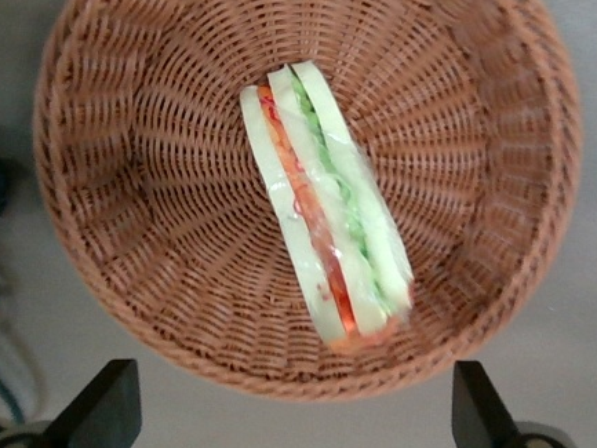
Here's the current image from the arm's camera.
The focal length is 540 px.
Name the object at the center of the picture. a wrapped sandwich
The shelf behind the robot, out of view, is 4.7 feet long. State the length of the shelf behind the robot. 4.7 feet
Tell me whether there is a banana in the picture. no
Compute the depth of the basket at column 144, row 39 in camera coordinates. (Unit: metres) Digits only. 0.30
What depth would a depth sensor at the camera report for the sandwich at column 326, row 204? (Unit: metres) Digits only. 0.26
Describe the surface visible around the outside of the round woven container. a plain grey surface
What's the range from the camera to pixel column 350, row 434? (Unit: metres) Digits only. 0.42
